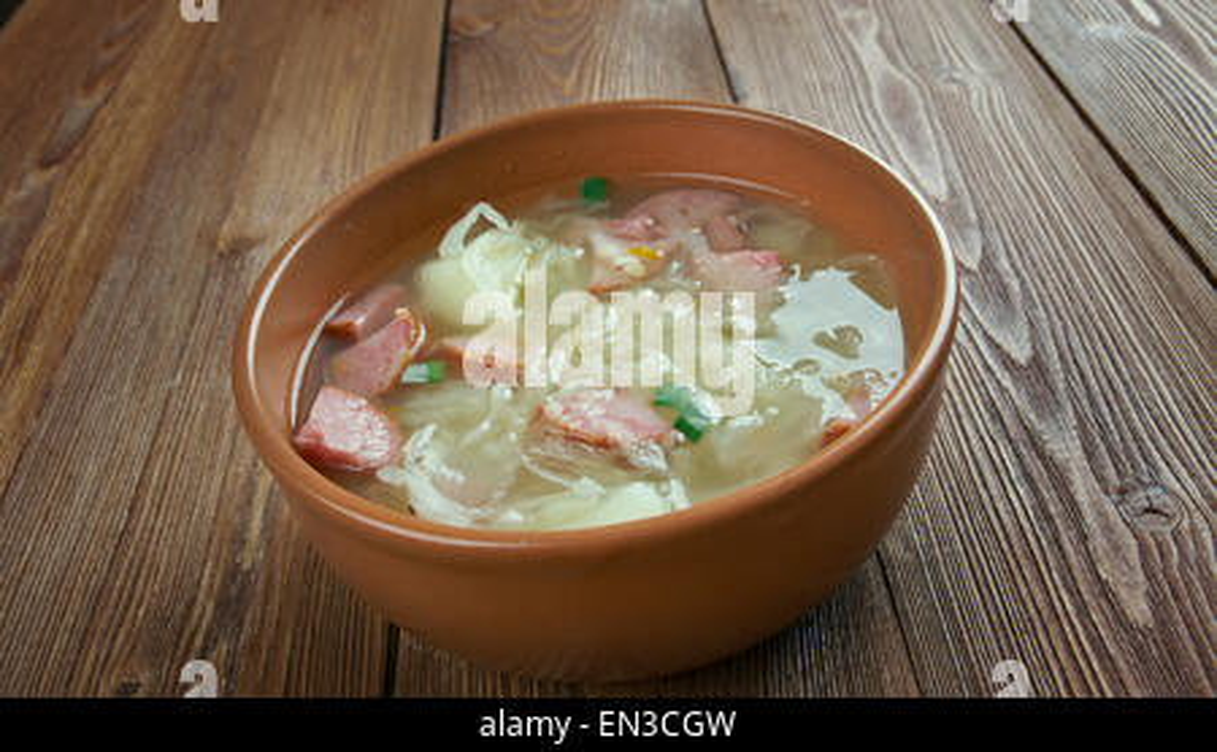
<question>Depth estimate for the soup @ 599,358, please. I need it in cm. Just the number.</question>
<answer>45.5</answer>
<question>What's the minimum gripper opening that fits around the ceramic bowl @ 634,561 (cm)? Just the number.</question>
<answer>14.7</answer>
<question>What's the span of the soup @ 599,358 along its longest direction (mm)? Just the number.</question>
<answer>148</answer>
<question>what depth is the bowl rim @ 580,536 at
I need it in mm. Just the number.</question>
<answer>371</answer>
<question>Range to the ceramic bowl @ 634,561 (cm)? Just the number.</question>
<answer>37.4</answer>
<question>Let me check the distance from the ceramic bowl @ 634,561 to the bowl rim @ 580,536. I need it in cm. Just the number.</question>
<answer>1.2</answer>
